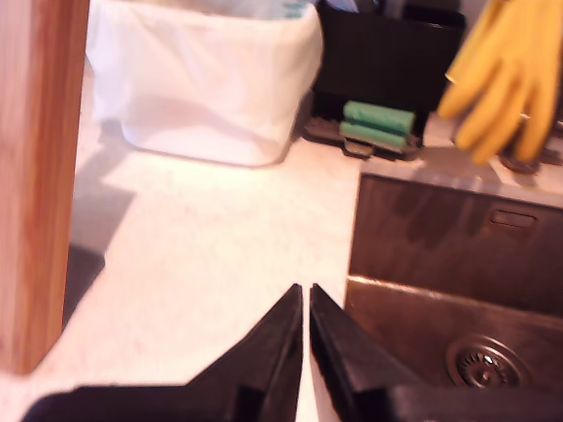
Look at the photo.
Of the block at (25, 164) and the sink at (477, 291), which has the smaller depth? block
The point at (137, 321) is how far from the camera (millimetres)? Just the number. 345
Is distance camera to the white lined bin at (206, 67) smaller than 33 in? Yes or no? Yes
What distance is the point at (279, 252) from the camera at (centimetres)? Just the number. 43.2
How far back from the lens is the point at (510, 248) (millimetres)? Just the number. 663
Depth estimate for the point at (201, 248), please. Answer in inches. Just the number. 16.7
